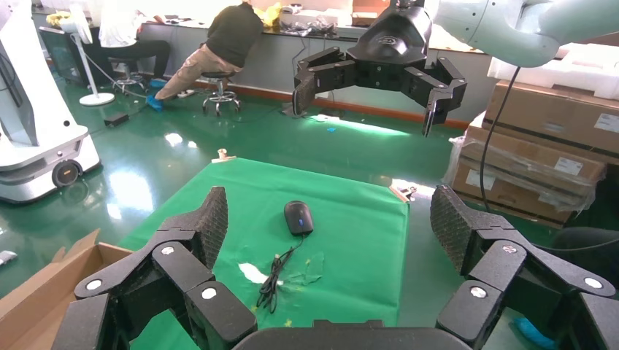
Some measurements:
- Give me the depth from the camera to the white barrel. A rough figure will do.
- I can't see the white barrel here.
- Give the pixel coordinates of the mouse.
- x=298, y=217
